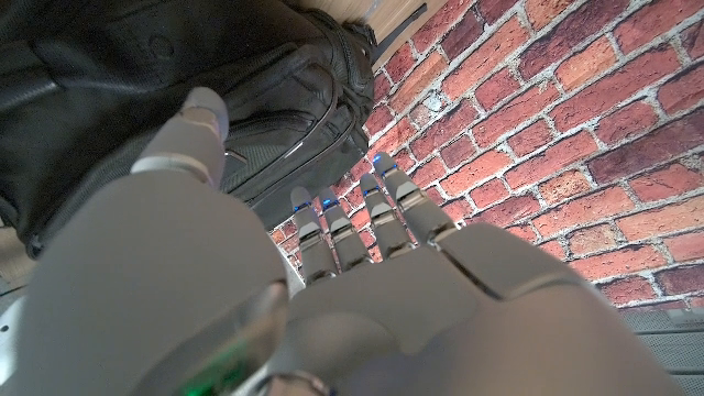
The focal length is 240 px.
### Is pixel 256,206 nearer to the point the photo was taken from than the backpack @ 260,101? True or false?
False

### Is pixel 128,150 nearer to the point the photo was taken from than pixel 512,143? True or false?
True

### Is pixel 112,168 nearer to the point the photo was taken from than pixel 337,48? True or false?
True

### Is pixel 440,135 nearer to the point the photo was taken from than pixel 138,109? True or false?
False

